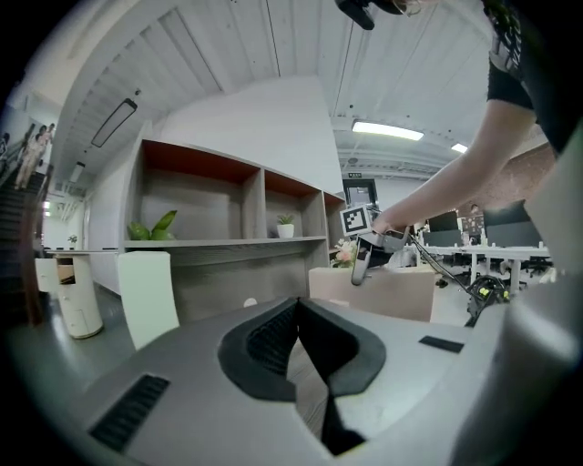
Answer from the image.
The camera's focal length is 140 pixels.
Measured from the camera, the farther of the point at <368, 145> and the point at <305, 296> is the point at <368, 145>.
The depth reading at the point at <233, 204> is 43.9 cm.
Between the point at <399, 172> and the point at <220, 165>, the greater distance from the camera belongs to the point at <399, 172>.
